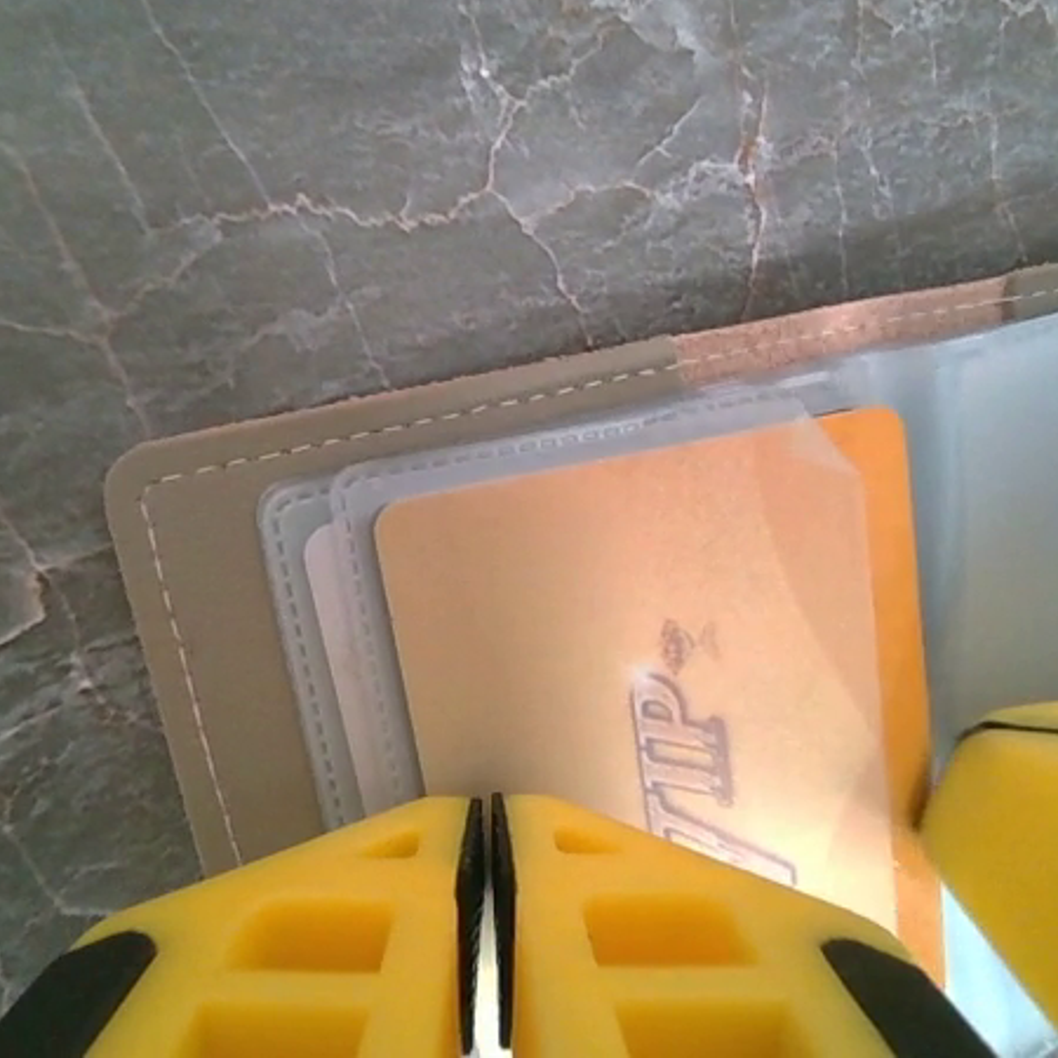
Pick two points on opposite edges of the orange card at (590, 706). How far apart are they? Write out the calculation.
Physical size ~ 5.2 cm
Endpoints: (414, 729), (883, 670)
Size in the image = sqrt((883 - 414)**2 + (729 - 670)**2) = 473 px
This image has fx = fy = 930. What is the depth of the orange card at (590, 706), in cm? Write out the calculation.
Depth = focal length * physical size / size in the image = 930 * 5.2 / 473 = 10.2 cm
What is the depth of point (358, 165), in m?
0.089
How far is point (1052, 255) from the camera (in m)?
0.125
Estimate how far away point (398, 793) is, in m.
0.093
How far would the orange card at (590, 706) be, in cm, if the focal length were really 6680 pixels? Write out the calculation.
Depth = focal length * physical size / size in the image = 6680 * 5.2 / 473 = 73.4 cm
